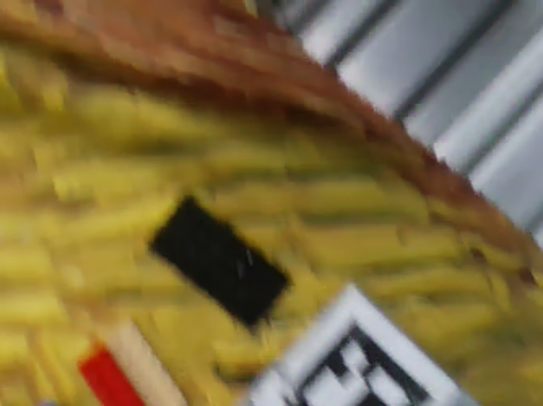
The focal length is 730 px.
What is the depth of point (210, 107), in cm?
33.4
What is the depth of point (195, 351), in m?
0.34
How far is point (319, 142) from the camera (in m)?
0.34
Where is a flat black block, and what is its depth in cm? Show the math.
Location: (218, 259)
Edge pixels: (167, 219), (274, 304)
Size in the image = √((274 - 167)² + (304 - 219)²) = 137 px
Physical size ≈ 6.3 cm
Depth = focal length × physical size / size in the image = 730 × 6.3 / 137 = 33.6 cm
